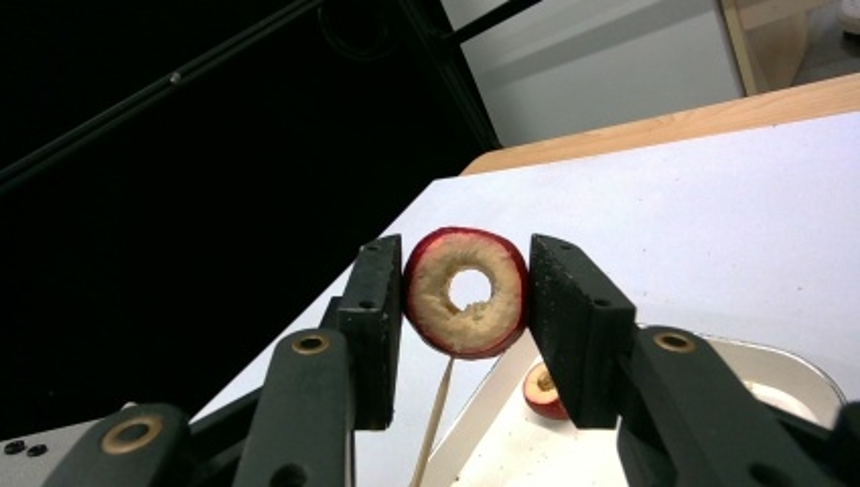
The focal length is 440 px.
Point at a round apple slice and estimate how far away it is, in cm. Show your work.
Position in the image: (473, 331)
Edge pixels: (465, 228), (465, 358)
Apparent size = 358 - 228 = 130 px
True size ≈ 2.4 cm
Depth = focal length * true size / apparent size = 440 * 2.4 / 130 = 8.1 cm
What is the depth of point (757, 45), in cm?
115.2
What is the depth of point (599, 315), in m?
0.070
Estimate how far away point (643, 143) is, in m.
0.430
